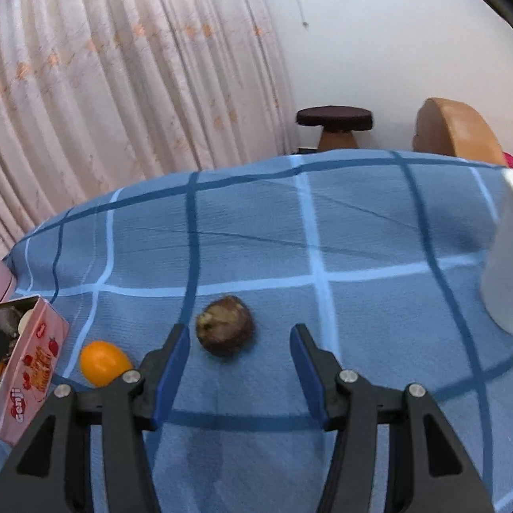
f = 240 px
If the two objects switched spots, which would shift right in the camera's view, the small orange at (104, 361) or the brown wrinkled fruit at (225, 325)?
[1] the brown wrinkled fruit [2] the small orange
[2] the small orange
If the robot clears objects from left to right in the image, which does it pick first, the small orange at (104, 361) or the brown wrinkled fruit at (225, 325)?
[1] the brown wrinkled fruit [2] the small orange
[2] the small orange
